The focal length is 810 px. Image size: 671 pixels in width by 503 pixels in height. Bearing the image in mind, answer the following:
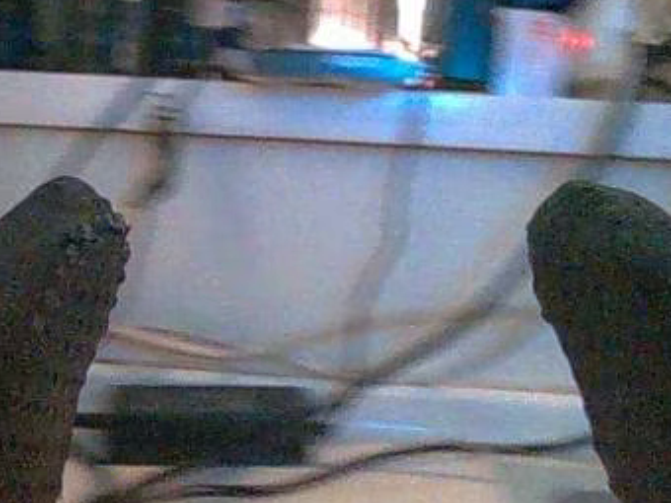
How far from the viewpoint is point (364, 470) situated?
0.513m

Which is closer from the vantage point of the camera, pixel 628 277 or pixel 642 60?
pixel 628 277

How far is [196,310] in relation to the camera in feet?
1.796

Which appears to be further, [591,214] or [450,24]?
[450,24]

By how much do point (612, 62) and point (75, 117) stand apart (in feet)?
1.147

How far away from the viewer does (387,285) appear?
1.792 feet

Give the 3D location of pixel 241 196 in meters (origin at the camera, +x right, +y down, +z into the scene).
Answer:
(-0.065, -0.037, 0.535)

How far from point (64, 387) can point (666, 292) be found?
6.0cm

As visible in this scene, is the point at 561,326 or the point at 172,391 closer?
the point at 561,326

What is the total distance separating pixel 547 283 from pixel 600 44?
1.528 feet

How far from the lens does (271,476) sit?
19.35 inches

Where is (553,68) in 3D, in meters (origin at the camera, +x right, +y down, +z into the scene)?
(0.147, -0.125, 0.550)

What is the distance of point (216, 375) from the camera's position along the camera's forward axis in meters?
0.544

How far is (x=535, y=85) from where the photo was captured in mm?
557

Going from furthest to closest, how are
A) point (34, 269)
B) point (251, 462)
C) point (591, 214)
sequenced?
point (251, 462) > point (591, 214) > point (34, 269)

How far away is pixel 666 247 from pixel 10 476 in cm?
6.6

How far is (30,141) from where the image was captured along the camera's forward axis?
0.527 m

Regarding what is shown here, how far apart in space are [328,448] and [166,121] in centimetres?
23.7

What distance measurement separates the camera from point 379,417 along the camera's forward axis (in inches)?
21.73

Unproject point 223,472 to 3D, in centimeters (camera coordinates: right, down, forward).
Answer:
(-6.9, 13.2, 49.0)

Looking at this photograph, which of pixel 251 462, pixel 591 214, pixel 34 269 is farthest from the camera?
pixel 251 462

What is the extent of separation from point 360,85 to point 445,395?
0.709 ft

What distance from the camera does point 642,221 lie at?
0.090 m
